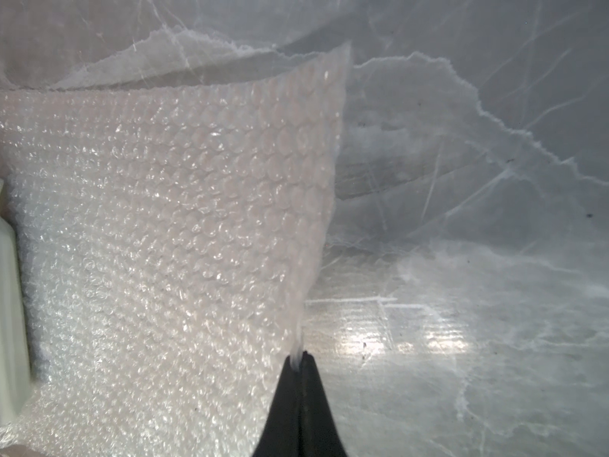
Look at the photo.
Seen from the camera, the point at (394, 181) lies at a depth of 4.8 inches.
Seen from the camera, the point at (95, 425) lies at a depth of 8.2 inches.
Seen from the camera, the point at (421, 290) lies at a depth of 5.0 inches.
Seen from the camera, the point at (77, 382) lies at a depth of 8.1 inches.
Seen from the camera, the point at (554, 108) lies at a depth of 4.0 inches.
